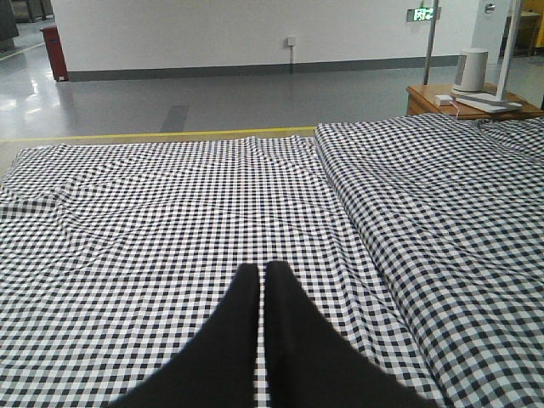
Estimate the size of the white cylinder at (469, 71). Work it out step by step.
Actual span: about 17.6 cm
Edge pixels: (467, 91), (473, 48)
Span in the image = sqrt((473 - 467)^2 + (91 - 48)^2) = 43 px
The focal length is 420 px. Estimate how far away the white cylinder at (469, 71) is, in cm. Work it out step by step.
Distance from the camera = focal length * actual span / span in the image = 420 * 17.6 / 43 = 171.9 cm
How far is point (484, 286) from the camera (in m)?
0.65
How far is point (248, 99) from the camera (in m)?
3.69
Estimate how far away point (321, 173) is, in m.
1.20
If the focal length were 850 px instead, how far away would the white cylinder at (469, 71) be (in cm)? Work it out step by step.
Distance from the camera = focal length * actual span / span in the image = 850 * 17.6 / 43 = 347.9 cm
